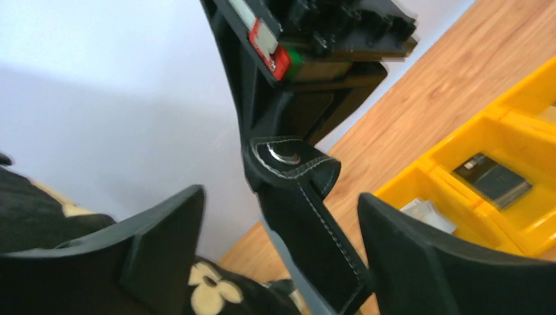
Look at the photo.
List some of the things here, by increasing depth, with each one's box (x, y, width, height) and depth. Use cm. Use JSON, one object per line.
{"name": "black floral fabric", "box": [0, 166, 303, 149], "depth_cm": 26.8}
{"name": "yellow plastic tray", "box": [375, 57, 181, 200], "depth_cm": 36.9}

